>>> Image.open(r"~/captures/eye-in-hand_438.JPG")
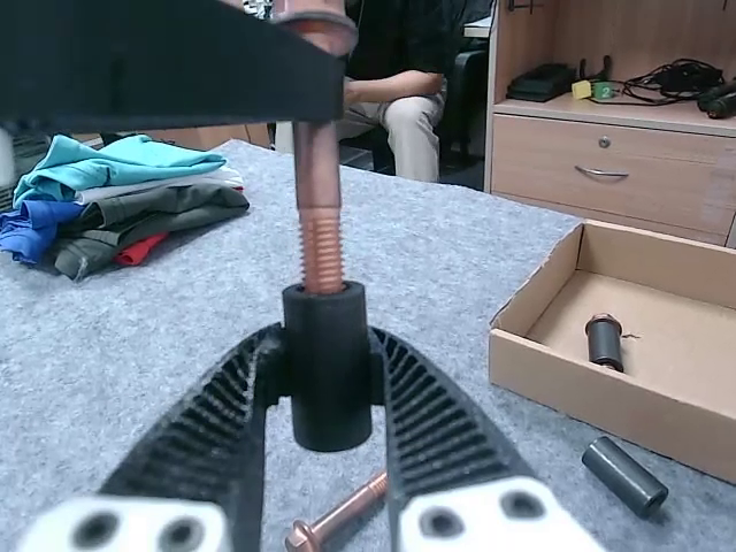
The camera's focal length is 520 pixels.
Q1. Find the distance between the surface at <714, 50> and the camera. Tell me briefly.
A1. It's about 1157 mm away.

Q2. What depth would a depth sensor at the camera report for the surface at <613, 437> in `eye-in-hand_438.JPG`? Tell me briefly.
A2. About 272 mm from the camera.

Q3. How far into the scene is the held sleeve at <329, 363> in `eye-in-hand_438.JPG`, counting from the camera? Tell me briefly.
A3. Estimated at 120 mm.

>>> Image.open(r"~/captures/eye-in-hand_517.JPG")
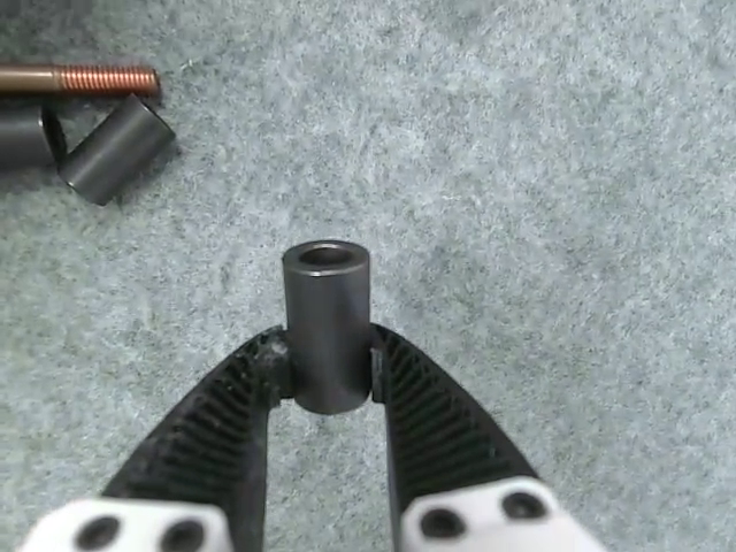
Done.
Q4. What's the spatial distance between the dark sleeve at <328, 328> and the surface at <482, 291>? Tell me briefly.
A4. Approximately 120 mm.

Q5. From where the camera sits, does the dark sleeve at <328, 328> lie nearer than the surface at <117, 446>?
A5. yep

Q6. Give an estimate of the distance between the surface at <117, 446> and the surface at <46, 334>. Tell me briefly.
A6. Best guess: 48 mm.

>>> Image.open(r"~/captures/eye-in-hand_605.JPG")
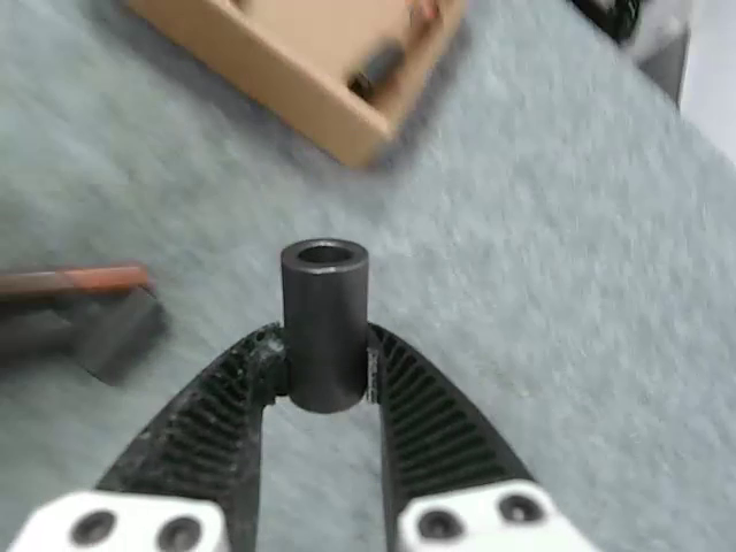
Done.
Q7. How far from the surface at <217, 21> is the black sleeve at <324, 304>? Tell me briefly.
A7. I'd say 159 mm.

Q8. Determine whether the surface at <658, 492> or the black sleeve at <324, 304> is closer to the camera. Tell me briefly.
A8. It looks like the black sleeve at <324, 304> is nearer.

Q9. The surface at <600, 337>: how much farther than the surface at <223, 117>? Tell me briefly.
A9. 55 mm farther.

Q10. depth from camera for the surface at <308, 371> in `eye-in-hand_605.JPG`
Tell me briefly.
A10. It's roughly 116 mm from the lens.

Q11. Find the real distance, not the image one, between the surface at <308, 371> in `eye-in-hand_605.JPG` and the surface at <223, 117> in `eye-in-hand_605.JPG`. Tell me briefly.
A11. approx 166 mm

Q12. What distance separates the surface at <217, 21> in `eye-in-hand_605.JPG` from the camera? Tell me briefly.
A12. I'd say 214 mm.

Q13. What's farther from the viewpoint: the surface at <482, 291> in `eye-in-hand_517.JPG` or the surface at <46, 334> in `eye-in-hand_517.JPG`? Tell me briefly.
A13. The surface at <482, 291> in `eye-in-hand_517.JPG` is the more distant one.

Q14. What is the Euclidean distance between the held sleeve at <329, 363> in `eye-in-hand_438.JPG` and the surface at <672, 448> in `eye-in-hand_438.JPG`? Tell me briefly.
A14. Somewhere around 218 mm.

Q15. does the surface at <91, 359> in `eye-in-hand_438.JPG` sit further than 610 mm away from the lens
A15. nope

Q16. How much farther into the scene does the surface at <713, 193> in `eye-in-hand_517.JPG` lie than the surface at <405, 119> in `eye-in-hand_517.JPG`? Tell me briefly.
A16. The surface at <713, 193> in `eye-in-hand_517.JPG` is 38 mm farther back.

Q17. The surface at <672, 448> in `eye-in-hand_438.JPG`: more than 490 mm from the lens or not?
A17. nope

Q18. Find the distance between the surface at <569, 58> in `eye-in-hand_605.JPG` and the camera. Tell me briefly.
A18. Around 353 mm.

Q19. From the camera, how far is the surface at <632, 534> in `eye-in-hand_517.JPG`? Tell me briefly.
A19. Maybe 261 mm.

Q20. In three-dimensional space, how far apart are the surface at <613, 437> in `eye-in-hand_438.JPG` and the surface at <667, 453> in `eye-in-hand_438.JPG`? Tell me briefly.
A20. approx 25 mm

